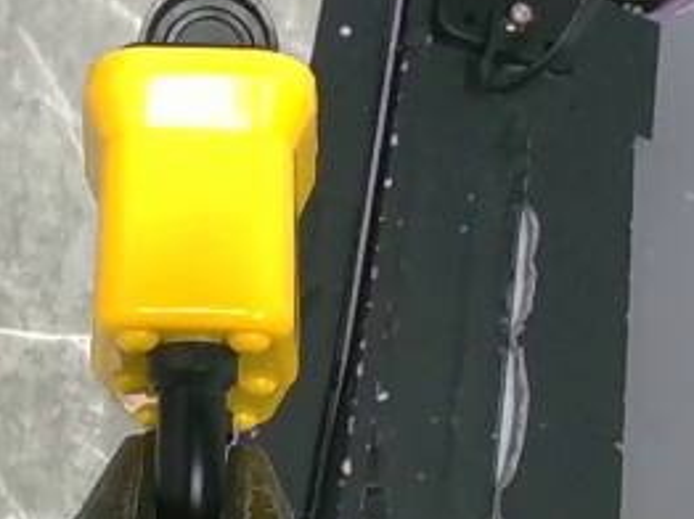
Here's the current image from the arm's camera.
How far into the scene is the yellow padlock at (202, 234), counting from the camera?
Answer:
11.5 cm
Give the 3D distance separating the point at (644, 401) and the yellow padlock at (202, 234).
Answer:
35.6 cm
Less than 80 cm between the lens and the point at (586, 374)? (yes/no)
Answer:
yes
